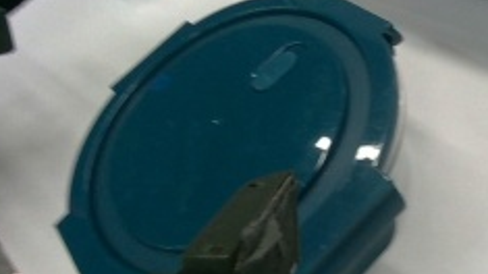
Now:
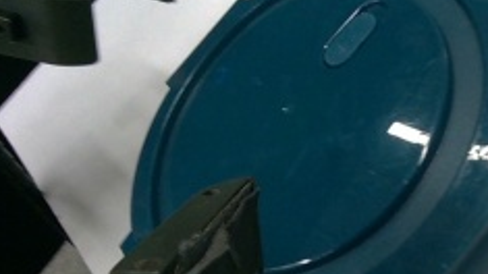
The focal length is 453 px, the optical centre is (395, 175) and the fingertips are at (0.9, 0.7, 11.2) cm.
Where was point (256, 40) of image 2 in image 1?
[196, 61]
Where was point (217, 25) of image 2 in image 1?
[163, 44]
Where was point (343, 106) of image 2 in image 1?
[263, 124]
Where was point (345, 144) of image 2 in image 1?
[261, 153]
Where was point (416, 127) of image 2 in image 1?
[316, 145]
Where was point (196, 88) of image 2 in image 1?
[139, 95]
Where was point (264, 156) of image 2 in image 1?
[194, 158]
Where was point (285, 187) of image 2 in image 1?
[209, 184]
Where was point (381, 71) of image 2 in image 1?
[295, 99]
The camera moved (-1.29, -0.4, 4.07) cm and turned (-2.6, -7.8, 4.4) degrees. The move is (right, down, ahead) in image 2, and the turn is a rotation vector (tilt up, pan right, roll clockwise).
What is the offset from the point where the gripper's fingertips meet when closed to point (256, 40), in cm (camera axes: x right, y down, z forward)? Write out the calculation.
In image 1: (196, 61)
Lens distortion: small
Without the rotation = (196, 61) rotated by (2.6, 7.8, -4.4) degrees = (256, 58)
Disparity in y = 58 − 40 = 18 px
Pixels from centre = 58 − 175 = -117 px
Depth = (focal length × move down − pixels from centre × move ahead) ÷ disparity = (453 × (-0.4) − (-117) × 4.07) ÷ 18 = (-181.2 − (-476.19)) ÷ 18 = 294.99 ÷ 18 = 16.4 cm
Right of the camera = (x − centre x) × depth ÷ focal length = (256 − 395) × 16.4 ÷ 453 = -5.0 cm
Down from the camera = (y − centre y) × depth ÷ focal length = (40 − 175) × 16.4 ÷ 453 = -4.9 cm
Offset = (right, down, depth) − fingertips = (-5.0, -4.9, 16.4) − (0.9, 0.7, 11.2) = (-5.9, -5.6, 5.2) cm
Between the fingers? no
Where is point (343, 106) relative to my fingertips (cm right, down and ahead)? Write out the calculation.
In image 1: (263, 124)
Lens distortion: small
Without the rotation = (263, 124) rotated by (2.6, 7.8, -4.4) degrees = (323, 113)
Disparity in x = 323 − 343 = -20 px
Pixels from centre = 323 − 395 = -72 px
Depth = (focal length × move right − pixels from centre × move ahead) ÷ disparity = (453 × (-1.29) − (-72) × 4.07) ÷ (-20) = (-584.37 − (-293.04)) ÷ (-20) = -291.33 ÷ (-20) = 14.6 cm
Right of the camera = (x − centre x) × depth ÷ focal length = (343 − 395) × 14.6 ÷ 453 = -1.7 cm
Down from the camera = (y − centre y) × depth ÷ focal length = (106 − 175) × 14.6 ÷ 453 = -2.2 cm
Offset = (right, down, depth) − fingertips = (-1.7, -2.2, 14.6) − (0.9, 0.7, 11.2) = (-2.6, -2.9, 3.4) cm
Between the fingers? no
